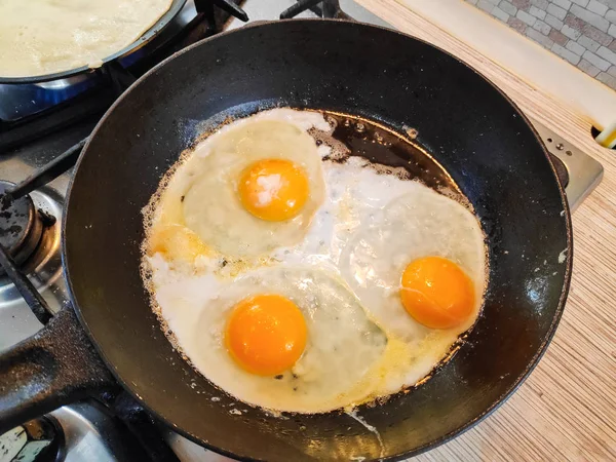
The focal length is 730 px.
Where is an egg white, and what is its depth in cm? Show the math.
Location: (328, 255)
Edge pixels: (167, 322), (482, 239)
Apparent size = √((482 - 167)² + (322 - 239)²) = 326 px
Physical size ≈ 16.5 cm
Depth = focal length × physical size / apparent size = 730 × 16.5 / 326 = 36.9 cm
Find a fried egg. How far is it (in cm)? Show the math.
Location: (308, 266)
Edge pixels: (154, 220), (474, 318)
Apparent size = √((474 - 154)² + (318 - 220)²) = 335 px
Physical size ≈ 17.1 cm
Depth = focal length × physical size / apparent size = 730 × 17.1 / 335 = 37.3 cm
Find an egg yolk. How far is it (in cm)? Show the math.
Location: (266, 334)
Edge pixels: (241, 367), (291, 301)
Apparent size = √((291 - 241)² + (367 - 301)²) = 83 px
Physical size ≈ 3.9 cm
Depth = focal length × physical size / apparent size = 730 × 3.9 / 83 = 34.3 cm
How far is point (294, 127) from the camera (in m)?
0.41
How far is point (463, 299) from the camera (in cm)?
36.1
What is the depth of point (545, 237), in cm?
36.2
